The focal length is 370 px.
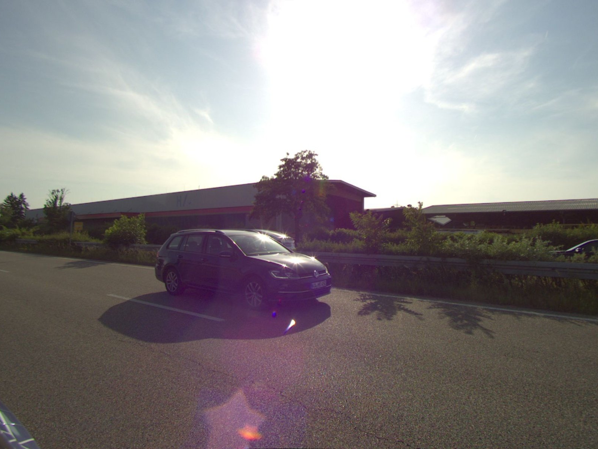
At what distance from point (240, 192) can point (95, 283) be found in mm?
48606

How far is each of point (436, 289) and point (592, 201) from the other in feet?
210

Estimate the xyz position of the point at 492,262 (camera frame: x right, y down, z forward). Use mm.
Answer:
(4319, 815, 8429)

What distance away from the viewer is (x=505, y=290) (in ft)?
25.8

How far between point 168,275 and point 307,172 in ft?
104

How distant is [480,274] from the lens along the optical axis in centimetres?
832

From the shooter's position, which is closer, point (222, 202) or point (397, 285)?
point (397, 285)

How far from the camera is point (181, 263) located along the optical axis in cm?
814

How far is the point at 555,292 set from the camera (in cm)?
751

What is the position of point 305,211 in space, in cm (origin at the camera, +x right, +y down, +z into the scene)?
(68, -147, 4236)

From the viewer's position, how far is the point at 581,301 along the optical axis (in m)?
6.82

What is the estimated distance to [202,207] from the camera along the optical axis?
64.7 meters

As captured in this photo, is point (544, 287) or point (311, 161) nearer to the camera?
point (544, 287)

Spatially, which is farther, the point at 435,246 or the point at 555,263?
the point at 435,246

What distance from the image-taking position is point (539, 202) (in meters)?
64.0

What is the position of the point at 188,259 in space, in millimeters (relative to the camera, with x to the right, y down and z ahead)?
(-2409, 729, 8115)

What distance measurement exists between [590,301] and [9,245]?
120ft

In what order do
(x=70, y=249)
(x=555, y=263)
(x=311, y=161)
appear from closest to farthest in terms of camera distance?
(x=555, y=263), (x=70, y=249), (x=311, y=161)

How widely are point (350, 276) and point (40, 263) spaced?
15.2 meters

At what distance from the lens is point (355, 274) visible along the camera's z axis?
10.4m

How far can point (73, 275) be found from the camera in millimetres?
12536

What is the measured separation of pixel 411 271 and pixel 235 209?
51.6m

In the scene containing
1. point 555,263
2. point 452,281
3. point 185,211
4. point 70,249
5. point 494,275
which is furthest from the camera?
point 185,211
